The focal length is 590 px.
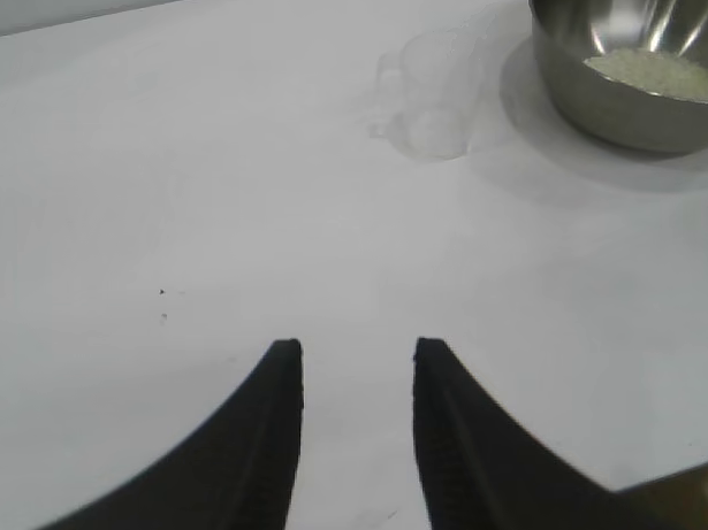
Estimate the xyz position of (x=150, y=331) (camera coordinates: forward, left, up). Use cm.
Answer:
(39.3, 13.3, -4.4)

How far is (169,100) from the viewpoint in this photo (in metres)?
0.519

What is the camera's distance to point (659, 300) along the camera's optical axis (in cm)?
38.8

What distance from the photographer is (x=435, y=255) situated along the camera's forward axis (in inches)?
16.37

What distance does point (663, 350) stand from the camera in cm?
36.9

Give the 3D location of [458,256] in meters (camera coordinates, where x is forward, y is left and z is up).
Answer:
(0.414, -0.073, 0.006)

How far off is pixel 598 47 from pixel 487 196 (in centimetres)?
20.3

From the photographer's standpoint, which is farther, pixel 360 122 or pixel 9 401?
pixel 360 122

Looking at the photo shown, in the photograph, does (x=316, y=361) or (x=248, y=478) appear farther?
(x=316, y=361)

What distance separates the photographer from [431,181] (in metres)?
0.454

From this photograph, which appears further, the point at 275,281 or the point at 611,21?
the point at 611,21

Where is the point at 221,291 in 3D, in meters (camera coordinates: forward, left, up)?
(0.408, 0.090, -0.018)

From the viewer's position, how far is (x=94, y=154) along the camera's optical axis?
48.7 cm

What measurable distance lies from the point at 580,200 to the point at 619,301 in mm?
86

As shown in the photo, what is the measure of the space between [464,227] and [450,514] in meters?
0.352

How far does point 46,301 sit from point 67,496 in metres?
0.136

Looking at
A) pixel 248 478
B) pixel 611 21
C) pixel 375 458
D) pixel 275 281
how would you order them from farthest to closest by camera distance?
1. pixel 611 21
2. pixel 275 281
3. pixel 375 458
4. pixel 248 478

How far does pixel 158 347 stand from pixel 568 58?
13.22 inches

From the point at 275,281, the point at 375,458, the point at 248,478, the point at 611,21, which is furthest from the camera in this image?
the point at 611,21

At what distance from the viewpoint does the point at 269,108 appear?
0.508m

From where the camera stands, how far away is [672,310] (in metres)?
0.384

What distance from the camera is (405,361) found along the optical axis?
0.373 m

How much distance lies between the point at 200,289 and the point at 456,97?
0.267m
